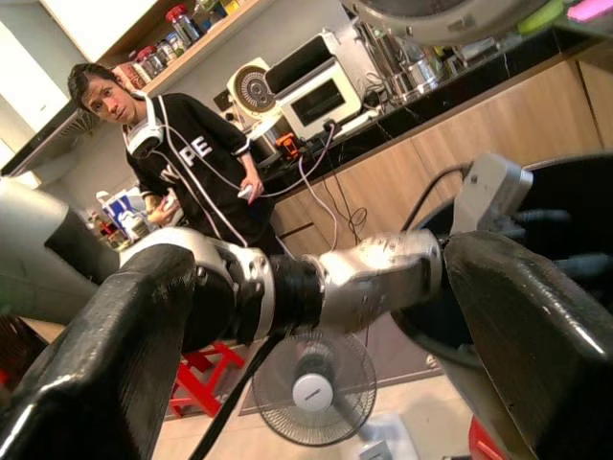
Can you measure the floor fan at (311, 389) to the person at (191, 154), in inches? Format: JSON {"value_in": 31.1}
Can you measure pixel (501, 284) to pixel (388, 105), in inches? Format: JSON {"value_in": 47.4}
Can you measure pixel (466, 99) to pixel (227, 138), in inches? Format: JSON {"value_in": 28.6}
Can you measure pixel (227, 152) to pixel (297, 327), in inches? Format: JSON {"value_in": 42.3}
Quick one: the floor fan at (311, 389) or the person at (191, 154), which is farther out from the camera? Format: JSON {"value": "person"}
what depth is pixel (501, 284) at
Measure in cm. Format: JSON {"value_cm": 7.6}
